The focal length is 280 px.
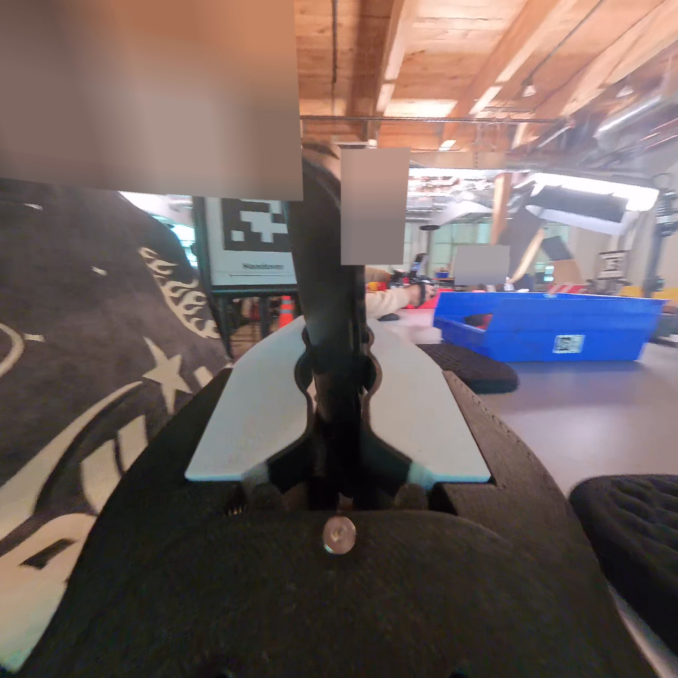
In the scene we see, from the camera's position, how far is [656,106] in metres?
2.955

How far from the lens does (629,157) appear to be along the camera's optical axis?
4.389m

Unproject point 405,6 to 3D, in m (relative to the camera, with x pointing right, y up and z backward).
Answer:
(0.551, 2.740, -2.342)

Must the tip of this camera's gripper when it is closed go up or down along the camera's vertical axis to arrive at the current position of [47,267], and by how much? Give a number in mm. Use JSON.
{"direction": "up", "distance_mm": 37}

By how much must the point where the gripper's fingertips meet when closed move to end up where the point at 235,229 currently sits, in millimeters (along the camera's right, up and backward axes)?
(-203, 207, -412)

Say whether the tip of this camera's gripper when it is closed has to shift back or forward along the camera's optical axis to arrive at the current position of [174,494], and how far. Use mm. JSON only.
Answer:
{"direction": "back", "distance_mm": 85}

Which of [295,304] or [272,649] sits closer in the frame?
[272,649]

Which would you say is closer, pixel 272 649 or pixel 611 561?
pixel 272 649

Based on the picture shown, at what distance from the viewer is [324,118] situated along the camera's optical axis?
12.708 ft

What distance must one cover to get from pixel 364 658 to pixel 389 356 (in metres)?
0.074

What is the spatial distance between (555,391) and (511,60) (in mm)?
4182

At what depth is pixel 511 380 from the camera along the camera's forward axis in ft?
1.115

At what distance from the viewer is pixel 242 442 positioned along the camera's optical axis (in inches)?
2.76

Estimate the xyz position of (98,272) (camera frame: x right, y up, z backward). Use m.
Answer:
(-0.181, 0.050, -0.214)

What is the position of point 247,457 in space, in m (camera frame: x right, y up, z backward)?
(-0.021, -0.028, -0.067)

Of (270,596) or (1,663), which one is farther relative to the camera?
(1,663)

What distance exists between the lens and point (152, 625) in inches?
1.57

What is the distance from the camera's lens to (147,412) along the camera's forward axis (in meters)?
0.192

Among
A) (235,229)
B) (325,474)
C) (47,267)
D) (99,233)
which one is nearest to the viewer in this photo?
(325,474)

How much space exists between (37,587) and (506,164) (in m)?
5.939

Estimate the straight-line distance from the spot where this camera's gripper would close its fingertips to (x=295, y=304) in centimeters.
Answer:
101.1

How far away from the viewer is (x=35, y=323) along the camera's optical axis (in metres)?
0.156

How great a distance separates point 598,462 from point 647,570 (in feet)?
0.382

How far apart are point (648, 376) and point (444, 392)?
0.510 metres

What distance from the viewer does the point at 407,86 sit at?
383.8 cm

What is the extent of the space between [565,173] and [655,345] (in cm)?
53.5

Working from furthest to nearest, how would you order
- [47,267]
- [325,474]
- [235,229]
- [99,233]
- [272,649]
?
[235,229] → [99,233] → [47,267] → [325,474] → [272,649]
